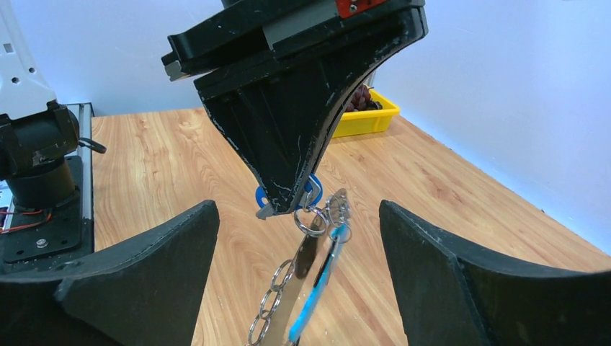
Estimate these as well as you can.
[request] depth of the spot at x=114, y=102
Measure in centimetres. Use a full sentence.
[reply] The estimated depth of the spot at x=114, y=102 from the camera is 67.1cm.
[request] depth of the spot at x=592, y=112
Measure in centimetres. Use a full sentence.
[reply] The estimated depth of the spot at x=592, y=112 from the camera is 50.7cm.
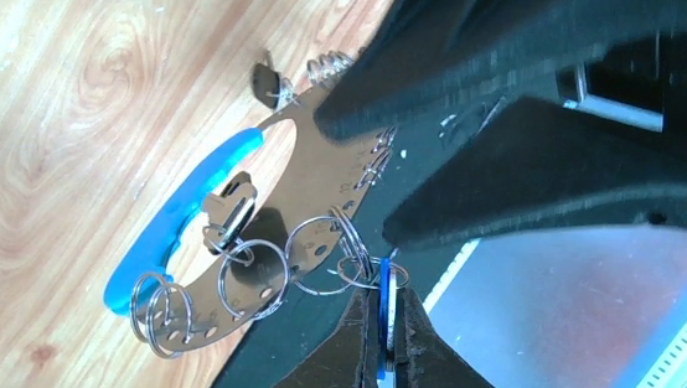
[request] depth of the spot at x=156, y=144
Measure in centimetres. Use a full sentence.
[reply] The estimated depth of the spot at x=156, y=144 from the camera is 35.1cm.
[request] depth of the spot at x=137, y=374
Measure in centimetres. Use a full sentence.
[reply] The estimated depth of the spot at x=137, y=374 from the camera is 39.6cm.
